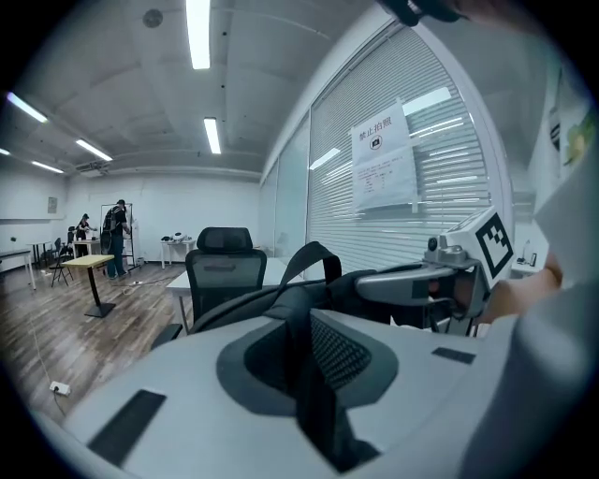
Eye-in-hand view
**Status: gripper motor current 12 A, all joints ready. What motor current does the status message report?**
12 A

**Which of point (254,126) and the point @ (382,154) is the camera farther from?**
point (254,126)

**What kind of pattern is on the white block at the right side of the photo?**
A black and white square marker

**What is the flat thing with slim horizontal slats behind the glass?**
Window blinds

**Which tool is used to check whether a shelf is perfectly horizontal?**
A spirit level

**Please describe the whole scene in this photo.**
This is a wide fisheye view of a white-walled office or workshop with a wood-look floor and long ceiling lights. Desks, seats and a couple of people are on the left, and a glass partition with blinds runs along the right. A pale grey surface with black straps fills the foreground.

